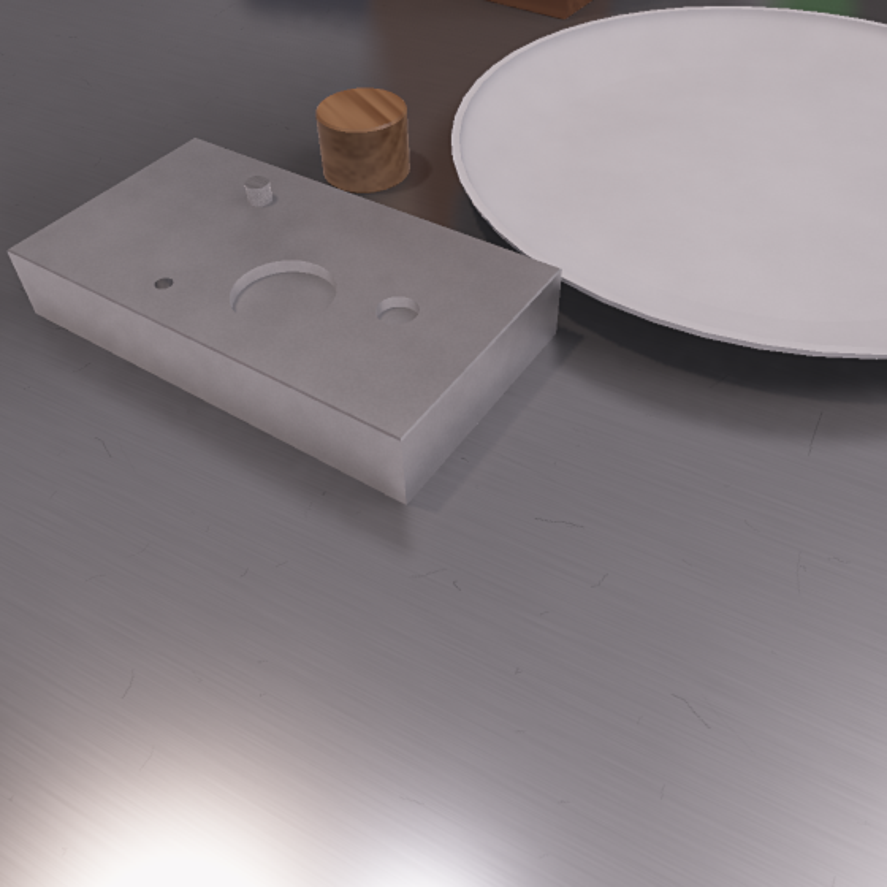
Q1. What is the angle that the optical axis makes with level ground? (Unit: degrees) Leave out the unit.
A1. 47

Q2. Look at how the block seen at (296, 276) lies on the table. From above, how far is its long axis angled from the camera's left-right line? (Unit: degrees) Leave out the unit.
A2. 34

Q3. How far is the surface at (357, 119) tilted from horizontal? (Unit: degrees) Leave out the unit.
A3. 0

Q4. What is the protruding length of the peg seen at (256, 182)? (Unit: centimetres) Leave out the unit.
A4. 0.7

